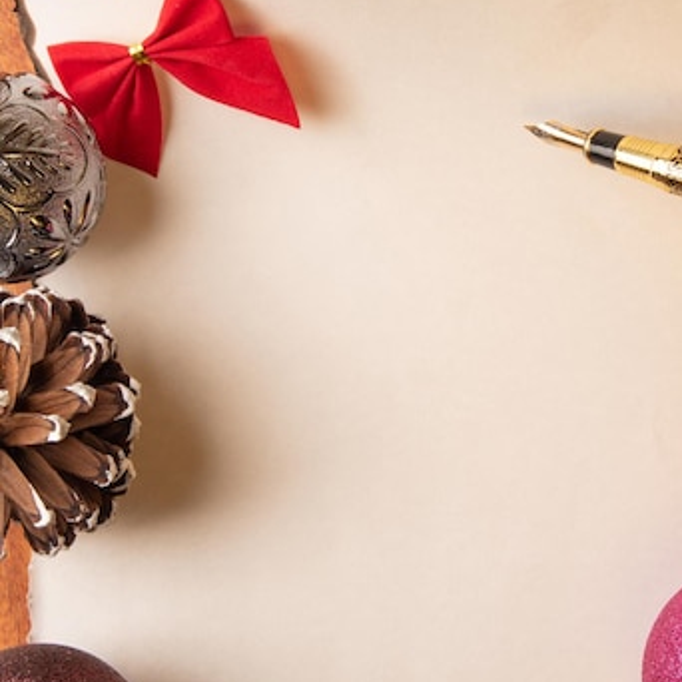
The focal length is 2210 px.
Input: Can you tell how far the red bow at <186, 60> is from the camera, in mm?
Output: 627
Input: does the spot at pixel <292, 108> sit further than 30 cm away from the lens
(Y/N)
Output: Y
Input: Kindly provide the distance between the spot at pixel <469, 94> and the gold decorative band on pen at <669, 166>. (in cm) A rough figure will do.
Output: 7
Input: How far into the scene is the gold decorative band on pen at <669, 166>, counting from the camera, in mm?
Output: 605
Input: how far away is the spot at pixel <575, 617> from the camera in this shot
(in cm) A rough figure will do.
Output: 62
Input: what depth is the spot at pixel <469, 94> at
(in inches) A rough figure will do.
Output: 25
